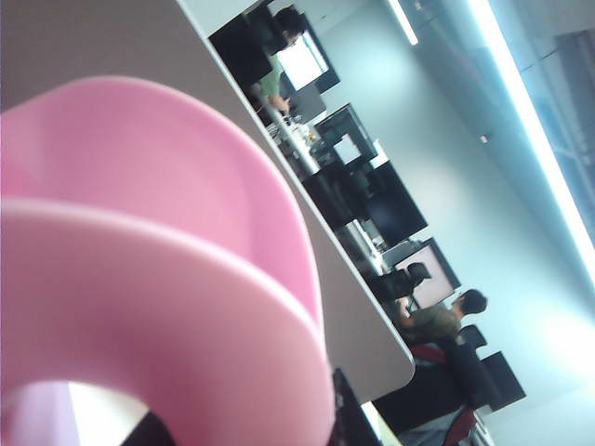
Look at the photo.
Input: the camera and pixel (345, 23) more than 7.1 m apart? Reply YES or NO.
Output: NO.
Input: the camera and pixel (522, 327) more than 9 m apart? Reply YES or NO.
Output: NO.
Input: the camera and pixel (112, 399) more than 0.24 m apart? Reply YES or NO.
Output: YES.
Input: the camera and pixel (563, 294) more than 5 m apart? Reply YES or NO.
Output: NO.
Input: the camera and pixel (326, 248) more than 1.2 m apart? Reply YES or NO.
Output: NO.
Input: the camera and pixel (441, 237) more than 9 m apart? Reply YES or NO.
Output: NO.
